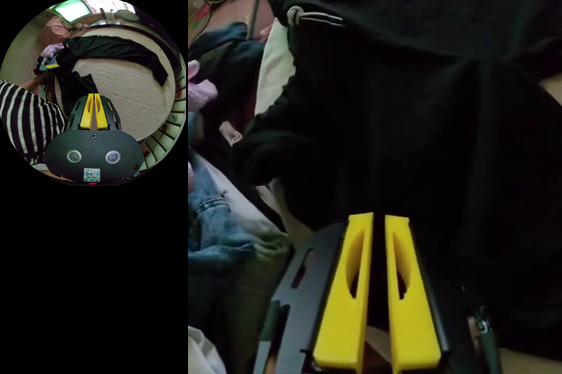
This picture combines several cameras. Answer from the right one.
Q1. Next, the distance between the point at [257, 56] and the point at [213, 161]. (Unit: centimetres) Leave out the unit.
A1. 29.6

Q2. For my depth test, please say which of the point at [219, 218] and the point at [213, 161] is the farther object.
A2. point at [213, 161]

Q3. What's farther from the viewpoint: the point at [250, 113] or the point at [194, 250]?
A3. point at [250, 113]

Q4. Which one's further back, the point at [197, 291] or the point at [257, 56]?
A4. point at [257, 56]

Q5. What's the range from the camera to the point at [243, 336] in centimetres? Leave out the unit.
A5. 22.0

